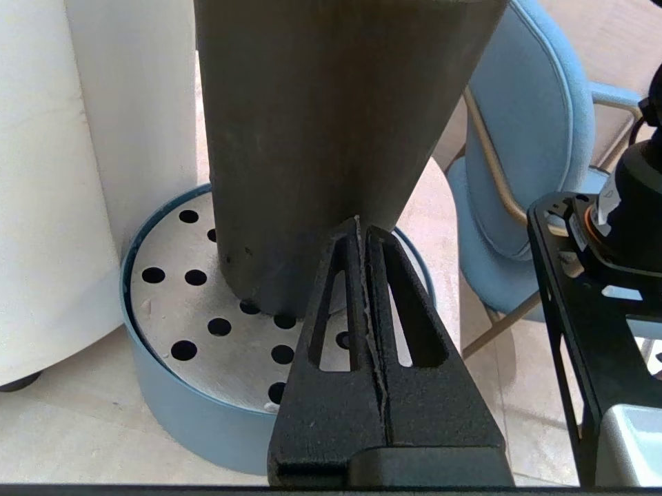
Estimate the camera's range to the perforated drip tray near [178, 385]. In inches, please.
Roughly 5.7 in from the viewpoint.
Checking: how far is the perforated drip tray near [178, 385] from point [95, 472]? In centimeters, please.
Close to 6.1 cm.
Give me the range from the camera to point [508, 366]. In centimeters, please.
Maybe 116.3 cm.
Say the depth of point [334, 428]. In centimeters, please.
Approximately 7.5 cm.
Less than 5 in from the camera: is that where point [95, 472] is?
No
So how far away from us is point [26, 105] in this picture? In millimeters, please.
113 mm from the camera.
